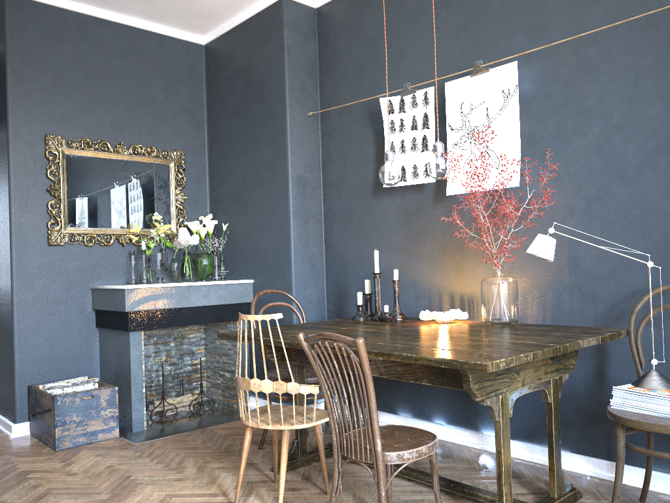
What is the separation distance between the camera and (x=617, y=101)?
2697mm

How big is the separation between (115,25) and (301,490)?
142 inches

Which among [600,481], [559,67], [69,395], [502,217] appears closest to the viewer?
[600,481]

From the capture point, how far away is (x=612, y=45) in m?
2.71

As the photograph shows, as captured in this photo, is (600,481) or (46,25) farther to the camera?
(46,25)

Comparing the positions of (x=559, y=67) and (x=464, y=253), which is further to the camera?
(x=464, y=253)

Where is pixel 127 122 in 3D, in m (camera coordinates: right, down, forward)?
(-1.58, -1.05, 4.41)

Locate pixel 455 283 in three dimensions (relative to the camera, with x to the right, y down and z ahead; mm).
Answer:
(705, 131, 3388)

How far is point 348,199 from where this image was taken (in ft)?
13.3

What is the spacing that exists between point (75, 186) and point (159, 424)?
1.78 m

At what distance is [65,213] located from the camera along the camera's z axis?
4.06 meters

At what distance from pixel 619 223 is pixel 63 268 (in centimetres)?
352

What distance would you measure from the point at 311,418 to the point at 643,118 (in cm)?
200

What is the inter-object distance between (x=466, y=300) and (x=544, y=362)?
3.25 ft

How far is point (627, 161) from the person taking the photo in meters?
2.67

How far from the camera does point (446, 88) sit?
130 inches

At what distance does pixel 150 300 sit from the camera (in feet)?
12.6

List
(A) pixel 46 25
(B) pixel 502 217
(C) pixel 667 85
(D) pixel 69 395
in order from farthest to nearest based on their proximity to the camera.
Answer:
(A) pixel 46 25, (D) pixel 69 395, (B) pixel 502 217, (C) pixel 667 85

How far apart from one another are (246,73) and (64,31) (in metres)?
1.30

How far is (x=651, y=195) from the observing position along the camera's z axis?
260 centimetres

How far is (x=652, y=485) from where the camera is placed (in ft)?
8.48

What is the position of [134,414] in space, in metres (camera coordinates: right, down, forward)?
(-1.32, 1.01, 3.81)

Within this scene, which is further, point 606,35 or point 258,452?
point 258,452
